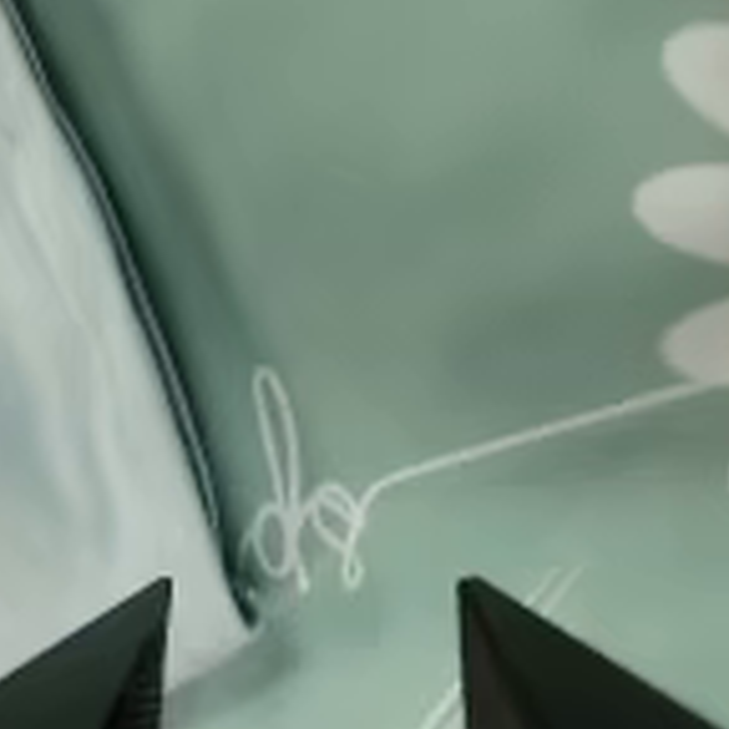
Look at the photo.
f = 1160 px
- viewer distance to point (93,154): 23 centimeters.
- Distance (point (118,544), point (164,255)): 8 centimeters.
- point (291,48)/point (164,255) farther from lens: Point (164,255).
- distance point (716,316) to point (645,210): 2 centimeters.
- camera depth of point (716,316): 17 centimeters.
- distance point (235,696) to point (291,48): 15 centimeters.
